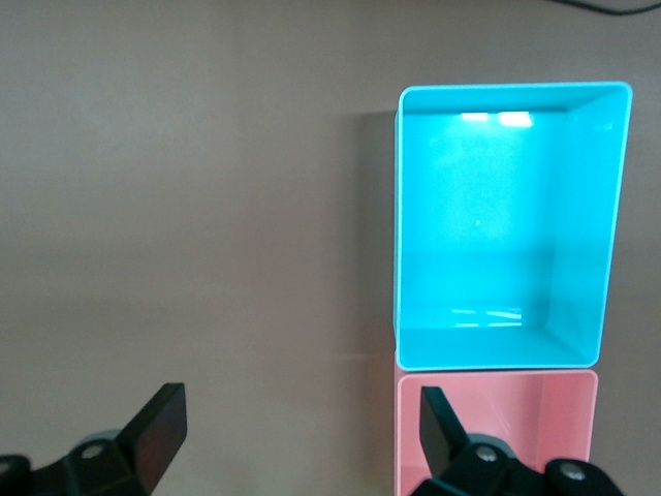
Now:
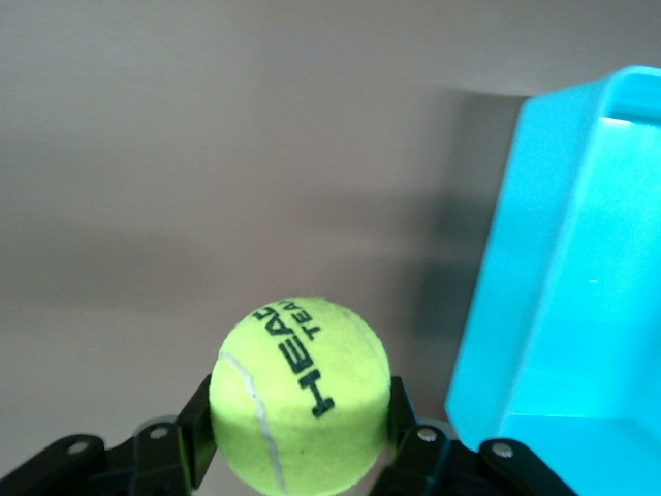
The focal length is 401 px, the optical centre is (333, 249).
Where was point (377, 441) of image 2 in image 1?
moved
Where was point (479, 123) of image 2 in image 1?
[368, 131]
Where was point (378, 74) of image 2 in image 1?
[300, 115]
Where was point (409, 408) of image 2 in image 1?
on the gripper
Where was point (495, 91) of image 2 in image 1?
[373, 111]
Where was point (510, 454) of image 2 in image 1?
on the gripper
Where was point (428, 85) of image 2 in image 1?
[330, 115]
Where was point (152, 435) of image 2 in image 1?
on the gripper
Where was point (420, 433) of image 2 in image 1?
on the gripper
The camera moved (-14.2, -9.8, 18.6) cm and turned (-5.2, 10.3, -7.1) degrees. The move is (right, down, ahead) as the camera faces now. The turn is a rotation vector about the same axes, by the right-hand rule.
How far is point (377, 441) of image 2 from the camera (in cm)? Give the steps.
Same point in image 1: it moved, so can't triangulate
Depth ≈ 13.3 cm
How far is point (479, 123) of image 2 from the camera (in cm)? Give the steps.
Same point in image 1: (368, 131)
Lens distortion: small
With the camera's turn undone = (368, 131) rotated by (5.2, -10.3, 7.1) degrees = (313, 92)
Shift in x = 313 − 479 = -166 px
Pixels from centre = 313 − 333 = -20 px
Depth = (focal length × move right − pixels from centre × move ahead) ÷ shift = (401 × (-14.2) − (-20) × 18.6) ÷ (-166) = (-5694.2 − (-372)) ÷ (-166) = -5322.2 ÷ (-166) = 32.1 cm
